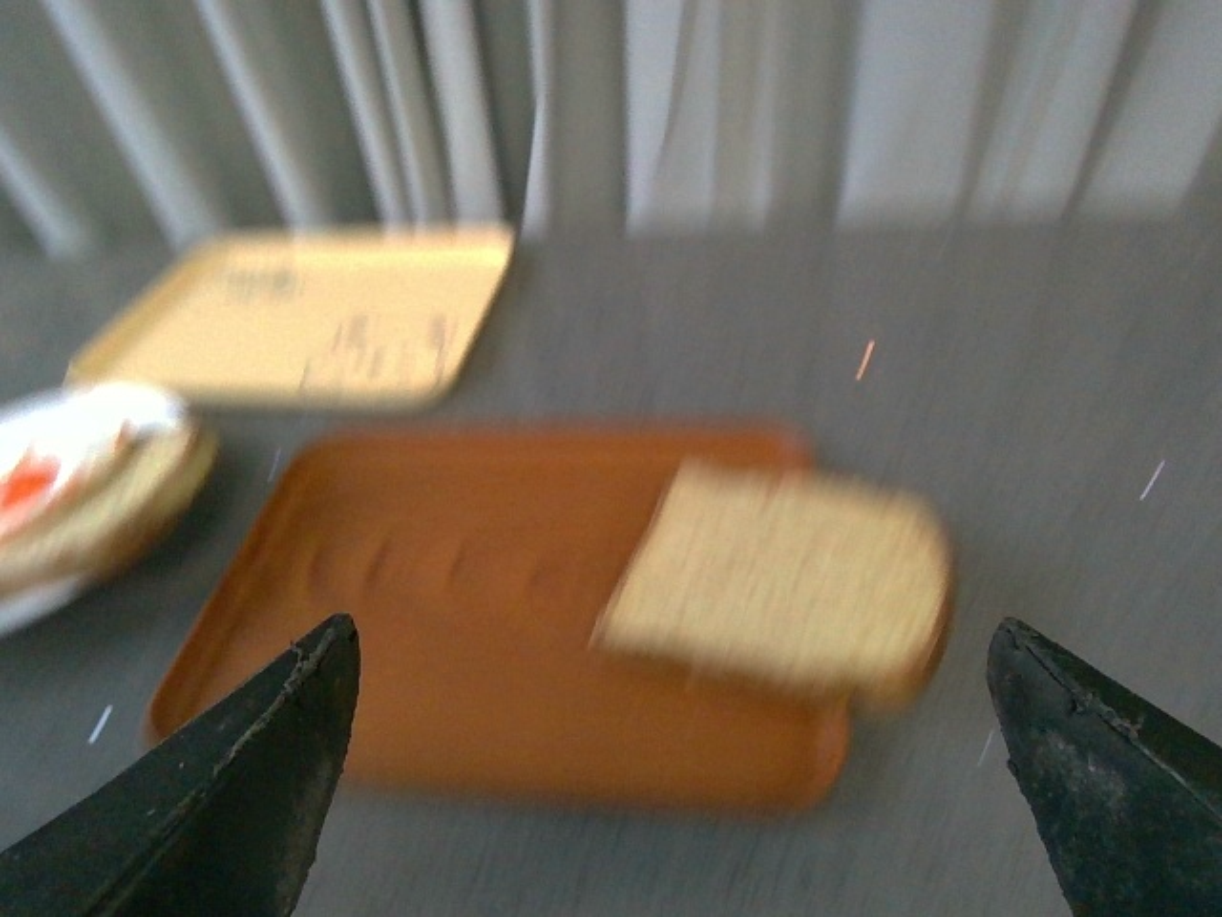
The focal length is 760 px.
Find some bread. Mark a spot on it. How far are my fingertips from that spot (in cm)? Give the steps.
Where the fingertips would meet: at (671, 638), depth ≈ 10.0 cm
Bread: at (799, 583), depth ≈ 32.4 cm
Ahead = object depth − fingertip depth = 32.4 − 10.0 = 22.4 cm
Right of the fingertips ≈ 7.2 cm
Down from the fingertips ≈ 2.7 cm
Total distance = √(ahead² + right² + down²) = √(22.4² + 7.2² + 2.7²) = 23.7 cm
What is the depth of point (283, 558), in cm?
40.0
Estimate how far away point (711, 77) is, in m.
0.581
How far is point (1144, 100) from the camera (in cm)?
56.7
